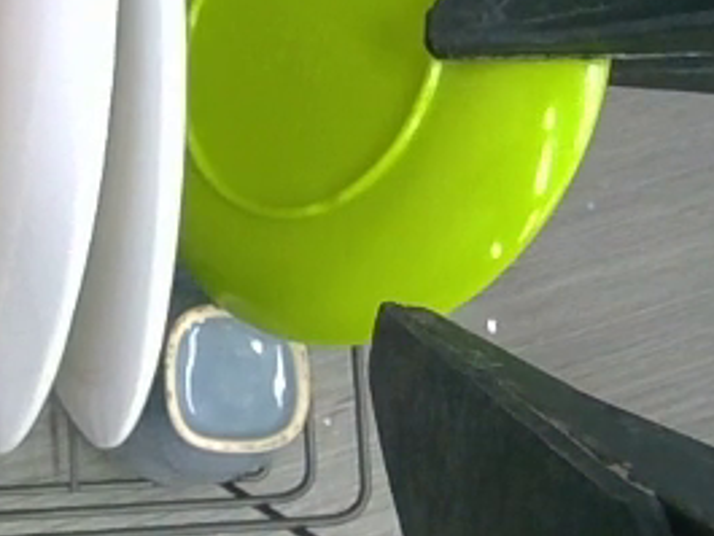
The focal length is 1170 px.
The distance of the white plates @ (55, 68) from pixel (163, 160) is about 3.2 cm.
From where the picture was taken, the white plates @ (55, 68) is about 24.7 cm away.
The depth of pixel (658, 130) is 54.4 cm.
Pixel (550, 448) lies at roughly 10.4 cm from the camera.
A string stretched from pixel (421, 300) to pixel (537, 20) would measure 7.0 cm.
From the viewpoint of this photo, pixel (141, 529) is 39.5 cm away.
